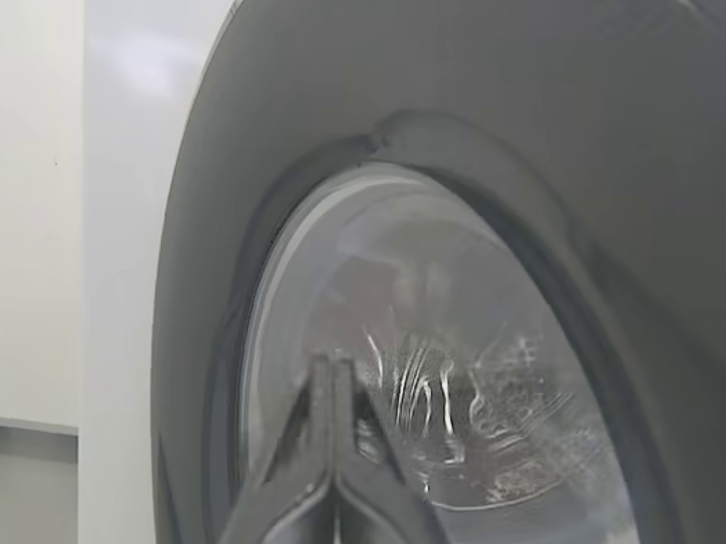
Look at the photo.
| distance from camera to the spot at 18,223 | 99 centimetres |
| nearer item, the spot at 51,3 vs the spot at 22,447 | The spot at 51,3 |
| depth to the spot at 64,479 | 108 centimetres |
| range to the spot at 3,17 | 91 centimetres |
